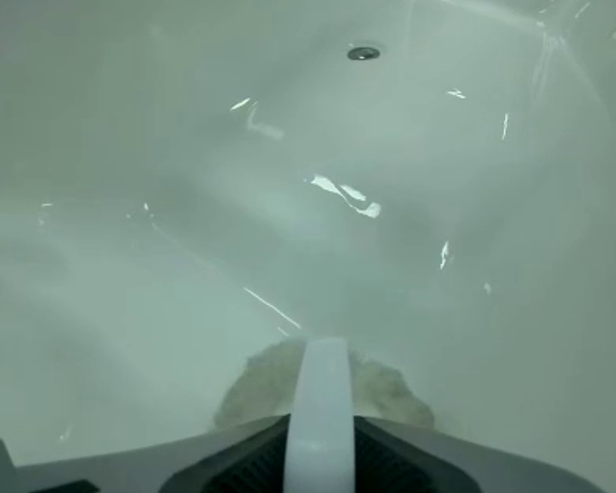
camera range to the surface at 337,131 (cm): 36.9
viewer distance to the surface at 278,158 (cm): 37.1
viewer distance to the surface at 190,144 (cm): 38.5
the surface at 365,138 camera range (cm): 34.9
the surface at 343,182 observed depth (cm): 32.3
